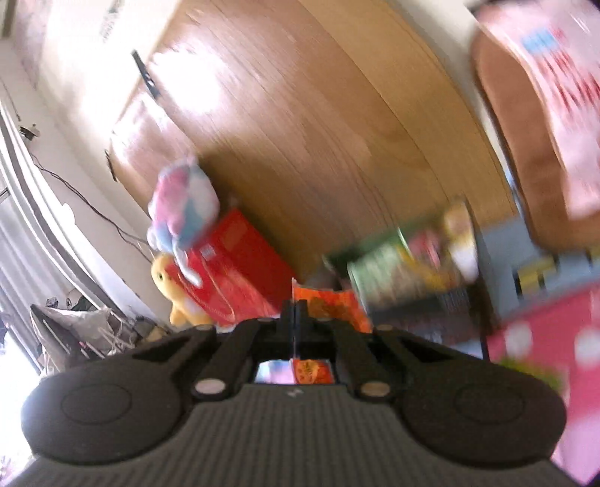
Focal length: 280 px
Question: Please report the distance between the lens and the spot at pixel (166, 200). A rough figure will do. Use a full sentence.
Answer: Seen from the camera, the spot at pixel (166, 200) lies at a depth of 17 in.

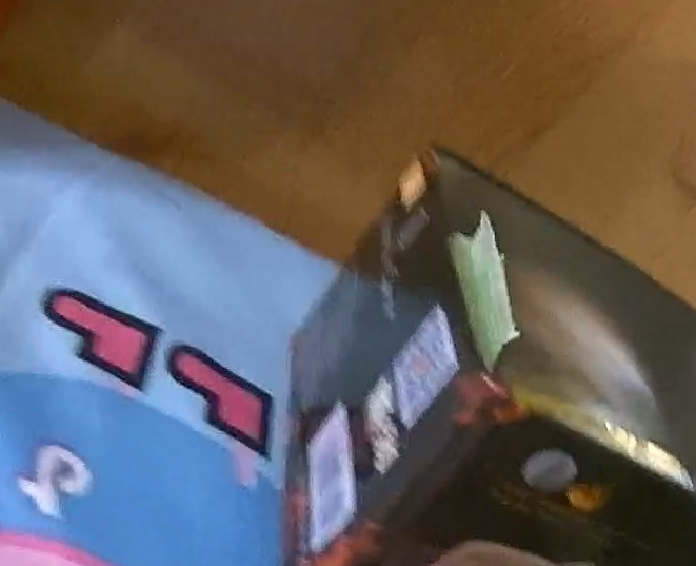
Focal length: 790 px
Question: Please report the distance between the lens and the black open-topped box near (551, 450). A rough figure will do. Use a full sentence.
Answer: Seen from the camera, the black open-topped box near (551, 450) lies at a depth of 6 in.

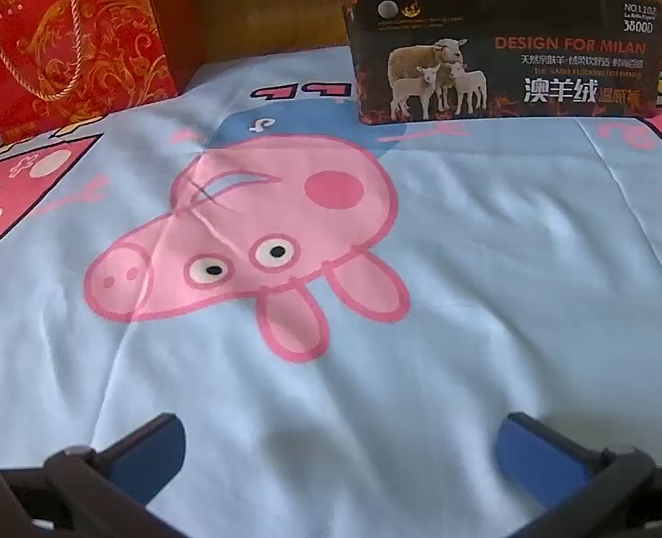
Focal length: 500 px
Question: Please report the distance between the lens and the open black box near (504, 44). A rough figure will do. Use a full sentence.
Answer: Seen from the camera, the open black box near (504, 44) lies at a depth of 10 in.

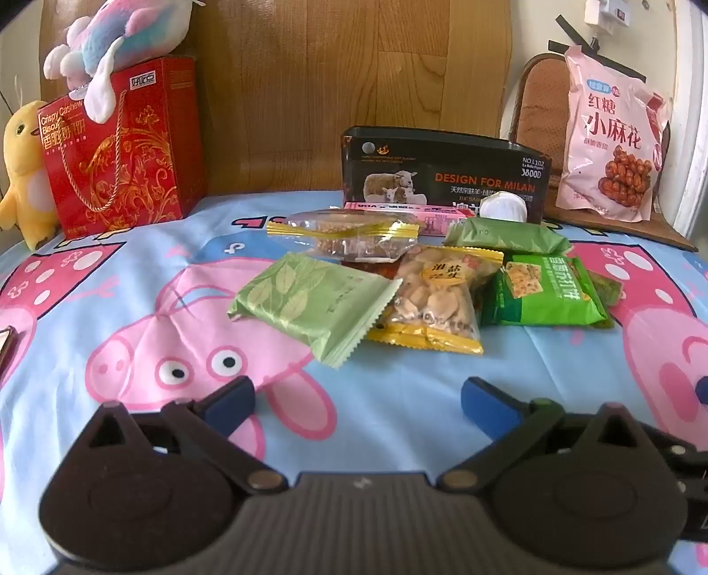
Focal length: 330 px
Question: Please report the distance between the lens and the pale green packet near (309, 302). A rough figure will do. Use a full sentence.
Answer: Seen from the camera, the pale green packet near (309, 302) lies at a depth of 7 in.

